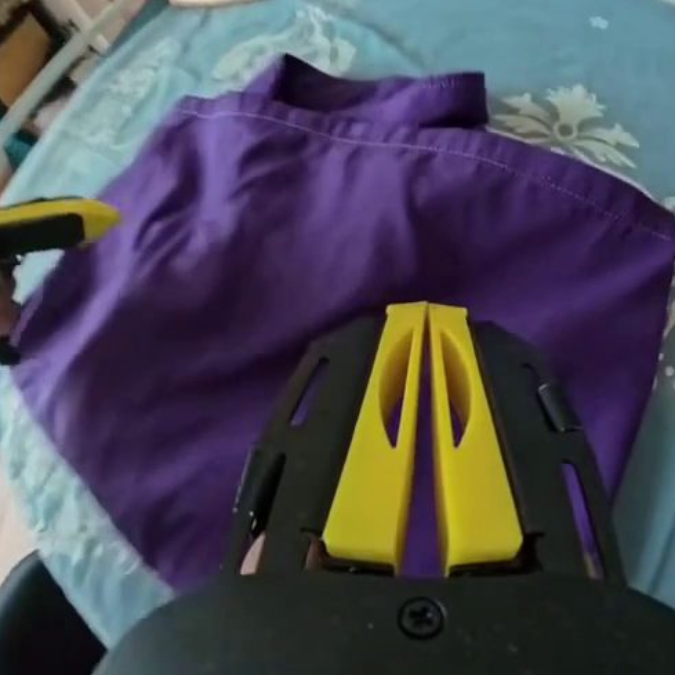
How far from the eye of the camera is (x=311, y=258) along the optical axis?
34.6 centimetres

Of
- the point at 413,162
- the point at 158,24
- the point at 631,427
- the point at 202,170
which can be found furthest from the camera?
the point at 158,24

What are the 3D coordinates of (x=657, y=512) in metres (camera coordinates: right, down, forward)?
(0.233, 0.140, 0.210)

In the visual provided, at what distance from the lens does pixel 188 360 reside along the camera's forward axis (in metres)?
0.365

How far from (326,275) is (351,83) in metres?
0.296

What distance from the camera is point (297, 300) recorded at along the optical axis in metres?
0.343

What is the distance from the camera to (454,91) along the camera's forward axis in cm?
31.6

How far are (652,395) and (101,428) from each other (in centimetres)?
51.3

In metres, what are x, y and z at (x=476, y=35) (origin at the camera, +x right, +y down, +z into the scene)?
(0.168, -0.412, 0.408)

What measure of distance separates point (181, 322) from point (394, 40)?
0.467 metres

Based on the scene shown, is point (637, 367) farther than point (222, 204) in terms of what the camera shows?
No

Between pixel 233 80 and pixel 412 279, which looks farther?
pixel 233 80

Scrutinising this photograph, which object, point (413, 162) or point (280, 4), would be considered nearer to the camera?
point (413, 162)

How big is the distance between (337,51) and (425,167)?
1.111 feet

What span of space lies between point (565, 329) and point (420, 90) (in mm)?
276

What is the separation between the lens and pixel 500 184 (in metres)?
0.279

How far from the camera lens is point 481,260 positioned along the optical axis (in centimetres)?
29.0

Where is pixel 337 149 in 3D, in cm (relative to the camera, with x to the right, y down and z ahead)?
(-0.6, -19.0, 37.2)

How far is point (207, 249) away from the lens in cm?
37.8

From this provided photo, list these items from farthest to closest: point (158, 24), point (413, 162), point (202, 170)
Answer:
point (158, 24) → point (202, 170) → point (413, 162)

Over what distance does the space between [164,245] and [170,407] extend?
0.586ft

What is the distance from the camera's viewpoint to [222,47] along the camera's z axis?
0.617 m

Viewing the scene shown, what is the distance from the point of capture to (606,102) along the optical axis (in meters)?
0.315
